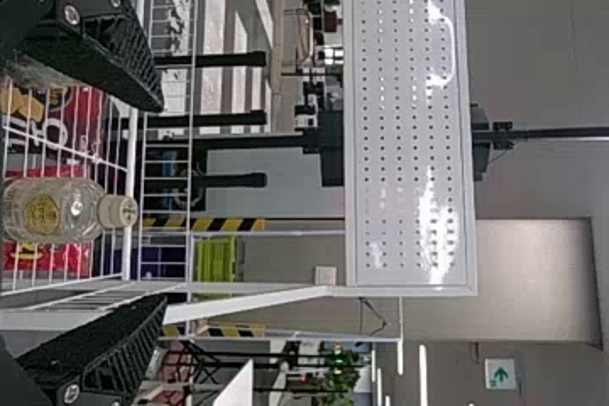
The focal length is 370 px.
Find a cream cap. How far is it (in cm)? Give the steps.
Position in the image: (117, 210)
Endpoints: (117, 195), (117, 227)
Span in pixels = 227 - 195 = 32 px
True span ≈ 3.0 cm
Distance from the camera = focal length * true span / span in pixels = 370 * 3.0 / 32 = 34.7 cm
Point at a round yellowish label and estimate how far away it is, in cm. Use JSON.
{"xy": [43, 213], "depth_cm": 31.3}
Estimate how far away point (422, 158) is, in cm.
55.8
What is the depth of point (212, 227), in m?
2.222
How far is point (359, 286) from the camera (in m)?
0.542
